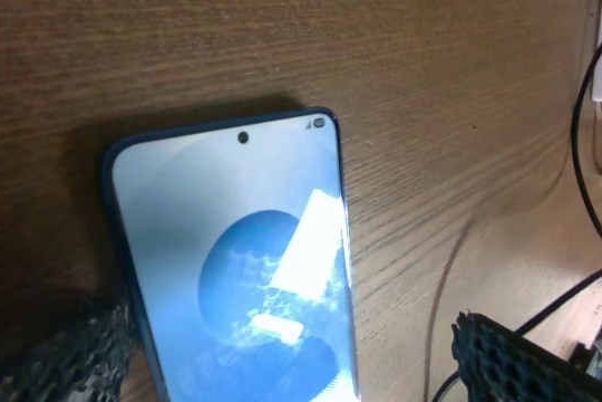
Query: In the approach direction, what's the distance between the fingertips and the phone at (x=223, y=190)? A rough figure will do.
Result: 2 centimetres
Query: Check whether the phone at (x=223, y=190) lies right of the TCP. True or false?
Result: false
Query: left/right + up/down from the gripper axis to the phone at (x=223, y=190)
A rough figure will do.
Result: left 2 centimetres, then up 3 centimetres
